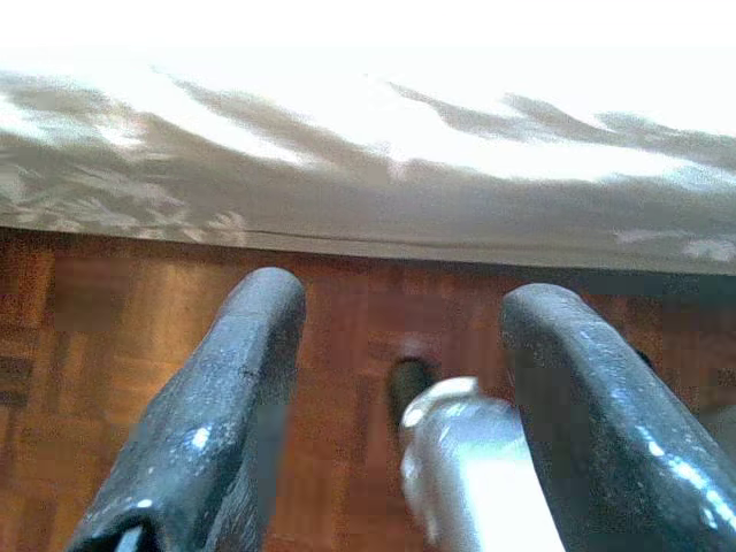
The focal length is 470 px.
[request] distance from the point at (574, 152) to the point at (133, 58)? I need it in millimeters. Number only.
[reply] 290
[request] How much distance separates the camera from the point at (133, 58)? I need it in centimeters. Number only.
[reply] 30.4
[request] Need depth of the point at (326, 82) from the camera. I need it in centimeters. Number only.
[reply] 28.6
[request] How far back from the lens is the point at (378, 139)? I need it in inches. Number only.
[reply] 11.6
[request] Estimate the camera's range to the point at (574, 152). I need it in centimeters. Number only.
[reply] 27.9
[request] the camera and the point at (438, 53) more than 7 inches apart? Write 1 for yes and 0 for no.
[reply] 1
